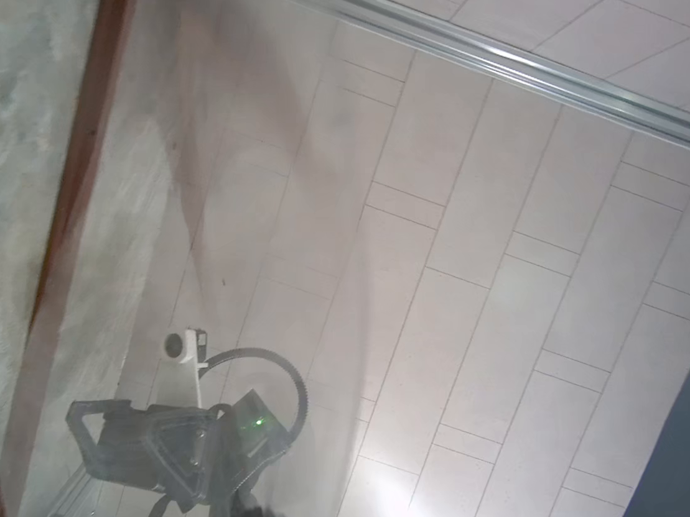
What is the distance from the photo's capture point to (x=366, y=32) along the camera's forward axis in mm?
694

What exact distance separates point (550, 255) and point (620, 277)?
0.123m

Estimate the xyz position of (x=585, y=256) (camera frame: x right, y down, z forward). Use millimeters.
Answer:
(381, 3, 791)

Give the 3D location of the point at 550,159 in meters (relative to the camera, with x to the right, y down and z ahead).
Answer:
(0.314, -0.144, 0.768)

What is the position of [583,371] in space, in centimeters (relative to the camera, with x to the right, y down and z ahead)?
(39.2, 18.6, 80.4)

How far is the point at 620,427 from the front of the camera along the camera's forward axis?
2.705 feet

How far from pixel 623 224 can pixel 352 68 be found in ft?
1.651

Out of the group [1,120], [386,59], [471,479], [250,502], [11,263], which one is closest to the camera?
[250,502]

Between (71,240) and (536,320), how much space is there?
28.59 inches

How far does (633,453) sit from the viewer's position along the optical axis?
83.3 centimetres

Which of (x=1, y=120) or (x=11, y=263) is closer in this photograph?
(x=1, y=120)

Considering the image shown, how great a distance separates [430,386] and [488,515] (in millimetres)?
251

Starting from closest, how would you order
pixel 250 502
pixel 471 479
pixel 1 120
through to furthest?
pixel 250 502 < pixel 1 120 < pixel 471 479

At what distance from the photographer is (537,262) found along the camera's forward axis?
775 millimetres

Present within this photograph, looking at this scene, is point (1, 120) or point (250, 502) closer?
point (250, 502)

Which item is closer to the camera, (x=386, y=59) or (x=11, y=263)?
(x=11, y=263)

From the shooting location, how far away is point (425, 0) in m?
0.660

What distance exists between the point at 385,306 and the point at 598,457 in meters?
0.457

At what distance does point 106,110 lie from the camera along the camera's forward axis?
11.41 inches

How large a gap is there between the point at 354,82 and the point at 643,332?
0.624m

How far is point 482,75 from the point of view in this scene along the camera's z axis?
73.7 cm

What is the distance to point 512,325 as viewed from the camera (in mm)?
774

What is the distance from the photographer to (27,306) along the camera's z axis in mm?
250
